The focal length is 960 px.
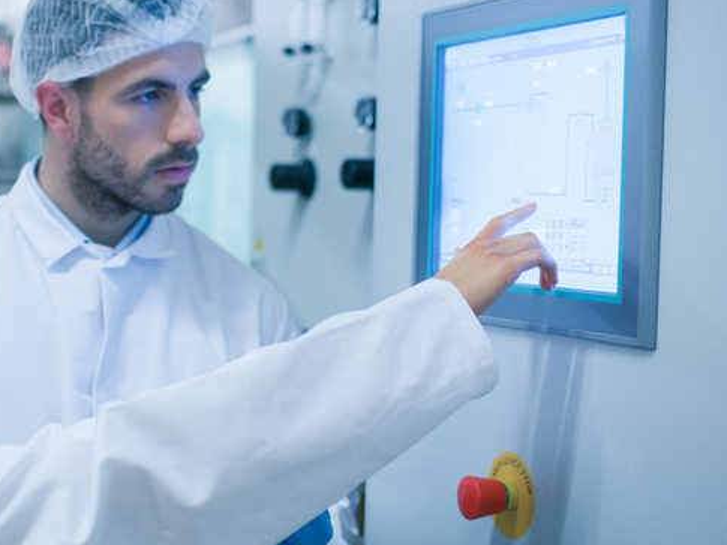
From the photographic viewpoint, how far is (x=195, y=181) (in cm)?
244

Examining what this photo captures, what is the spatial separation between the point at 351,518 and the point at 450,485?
28 centimetres

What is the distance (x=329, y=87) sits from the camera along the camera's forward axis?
1.60 metres

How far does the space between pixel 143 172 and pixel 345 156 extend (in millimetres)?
428

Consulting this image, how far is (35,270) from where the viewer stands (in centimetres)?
123

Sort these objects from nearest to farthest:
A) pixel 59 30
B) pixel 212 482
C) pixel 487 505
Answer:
pixel 212 482 < pixel 487 505 < pixel 59 30

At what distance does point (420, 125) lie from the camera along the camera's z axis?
110 cm

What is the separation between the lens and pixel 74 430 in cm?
73

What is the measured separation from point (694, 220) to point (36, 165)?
3.01ft

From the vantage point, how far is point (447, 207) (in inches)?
42.2

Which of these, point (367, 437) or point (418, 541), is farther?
point (418, 541)

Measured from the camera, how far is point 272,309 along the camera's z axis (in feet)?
4.48

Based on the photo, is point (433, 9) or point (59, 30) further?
point (59, 30)

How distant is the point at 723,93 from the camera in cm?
79

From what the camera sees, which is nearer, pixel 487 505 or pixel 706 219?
pixel 706 219

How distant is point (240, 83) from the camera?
2144mm

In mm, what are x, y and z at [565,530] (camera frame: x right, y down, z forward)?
(186, 242, 940)

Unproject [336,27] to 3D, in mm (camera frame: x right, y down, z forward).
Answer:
(-46, -397, 1571)

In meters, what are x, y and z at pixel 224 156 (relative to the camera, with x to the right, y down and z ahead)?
(-0.33, -0.28, 2.28)

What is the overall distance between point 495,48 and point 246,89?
3.98 feet

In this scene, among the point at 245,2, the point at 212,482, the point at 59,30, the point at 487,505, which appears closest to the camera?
the point at 212,482

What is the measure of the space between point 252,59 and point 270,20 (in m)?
0.30

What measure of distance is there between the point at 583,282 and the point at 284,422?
0.33 m
